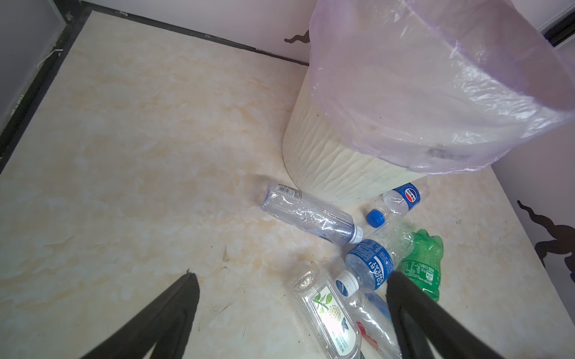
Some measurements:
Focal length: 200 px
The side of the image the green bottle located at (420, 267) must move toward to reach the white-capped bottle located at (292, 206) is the left.
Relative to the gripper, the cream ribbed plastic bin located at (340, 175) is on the right.
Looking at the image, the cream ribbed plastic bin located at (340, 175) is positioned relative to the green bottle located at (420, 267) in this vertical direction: up.
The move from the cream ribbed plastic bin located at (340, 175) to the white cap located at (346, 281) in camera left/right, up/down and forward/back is 1.4 cm right, 15.1 cm down and 1.9 cm forward.
